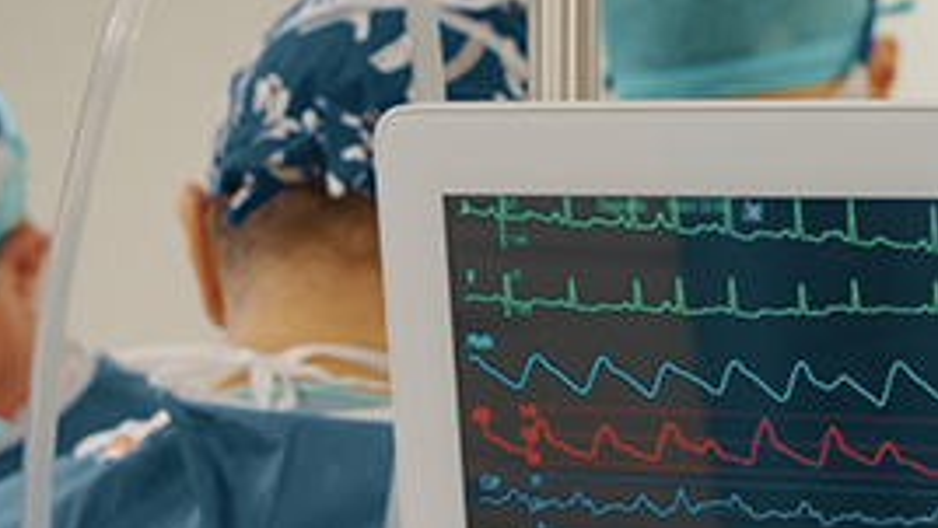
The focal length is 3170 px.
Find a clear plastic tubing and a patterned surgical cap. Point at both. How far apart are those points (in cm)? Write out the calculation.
Clear plastic tubing: at (71, 243), depth: about 152.5 cm
Patterned surgical cap: at (355, 85), depth: about 198.8 cm
Difference in the image plane: about 22.7 cm
Depth difference = 198.8 - 152.5 = 46.3 cm
Total distance = sqrt(difference in the image plane^2 + depth difference^2) = sqrt(22.7^2 + 46.3^2) = 51.6 cm
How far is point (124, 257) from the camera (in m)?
2.87
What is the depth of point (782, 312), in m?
1.15
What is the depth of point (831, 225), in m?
1.14
